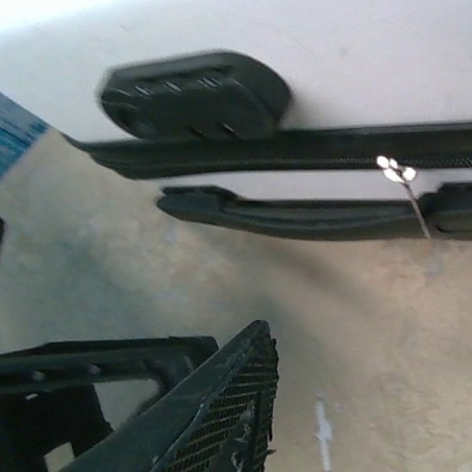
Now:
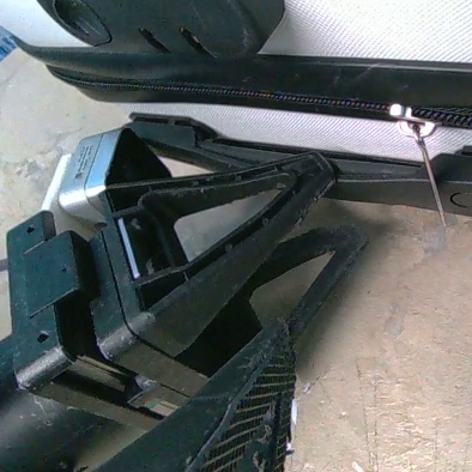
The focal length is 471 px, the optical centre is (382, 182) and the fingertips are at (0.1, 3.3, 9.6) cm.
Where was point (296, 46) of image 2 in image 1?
[304, 124]
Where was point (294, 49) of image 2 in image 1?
[303, 127]
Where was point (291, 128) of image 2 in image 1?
[301, 185]
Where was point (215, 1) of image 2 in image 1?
[243, 101]
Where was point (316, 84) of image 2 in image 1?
[320, 150]
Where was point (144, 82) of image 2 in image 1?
[178, 162]
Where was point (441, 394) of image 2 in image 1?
[453, 396]
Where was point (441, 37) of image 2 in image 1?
[410, 107]
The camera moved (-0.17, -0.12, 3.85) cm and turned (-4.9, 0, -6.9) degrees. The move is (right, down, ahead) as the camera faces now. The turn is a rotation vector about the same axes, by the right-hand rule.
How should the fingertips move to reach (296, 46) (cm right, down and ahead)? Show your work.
Same point in image 1: (304, 124)
Lens distortion: small
With the camera's turn undone = (304, 124) rotated by (4.9, 0, 6.9) degrees = (313, 74)
Shift in y = 74 - 46 = 28 px
Pixels from centre = 74 - 182 = -108 px
Depth = (focal length · move down - pixels from centre · move ahead) / shift = (471 · (-0.12) - (-108) · 3.85) / 28 = (-56.52 - (-415.8)) / 28 = 359.28 / 28 = 12.8 cm
Right of the camera = (x - centre x) · depth / focal length = (296 - 382) · 12.8 / 471 = -2.3 cm
Down from the camera = (y - centre y) · depth / focal length = (46 - 182) · 12.8 / 471 = -3.7 cm
Offset = (right, down, depth) - fingertips = (-2.3, -3.7, 12.8) - (0.1, 3.3, 9.6) = (-2.4, -7.0, 3.2) cm
Between the fingers? no
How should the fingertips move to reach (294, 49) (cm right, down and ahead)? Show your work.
Same point in image 1: (303, 127)
Lens distortion: small
With the camera's turn undone = (303, 127) rotated by (4.9, 0, 6.9) degrees = (312, 76)
Shift in y = 76 - 49 = 27 px
Pixels from centre = 76 - 182 = -106 px
Depth = (focal length · move down - pixels from centre · move ahead) / shift = (471 · (-0.12) - (-106) · 3.85) / 27 = (-56.52 - (-408.1)) / 27 = 351.58 / 27 = 13.0 cm
Right of the camera = (x - centre x) · depth / focal length = (294 - 382) · 13.0 / 471 = -2.4 cm
Down from the camera = (y - centre y) · depth / focal length = (49 - 182) · 13.0 / 471 = -3.7 cm
Offset = (right, down, depth) - fingertips = (-2.4, -3.7, 13.0) - (0.1, 3.3, 9.6) = (-2.5, -7.0, 3.4) cm
Between the fingers? no
